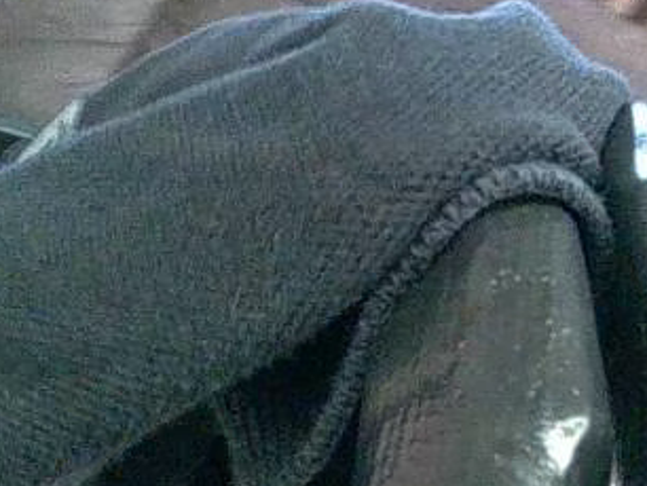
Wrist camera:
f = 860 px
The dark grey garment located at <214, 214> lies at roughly 7.7 cm from the camera.
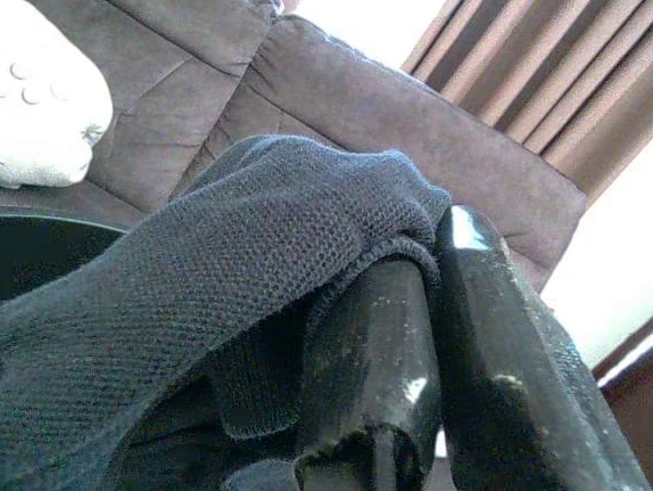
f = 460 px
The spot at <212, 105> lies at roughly 86.0 cm from the camera.
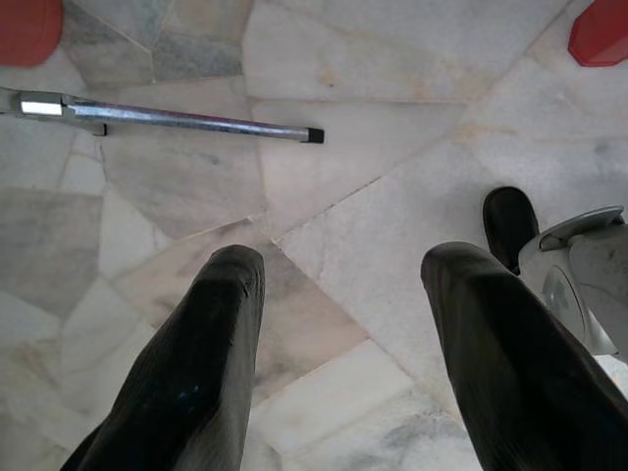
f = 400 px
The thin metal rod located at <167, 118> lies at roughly 48.6 cm from the camera.
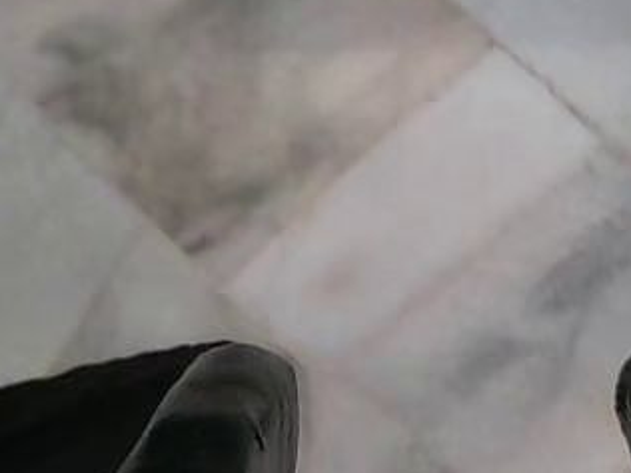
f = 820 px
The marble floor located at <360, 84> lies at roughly 66.3 cm from the camera.
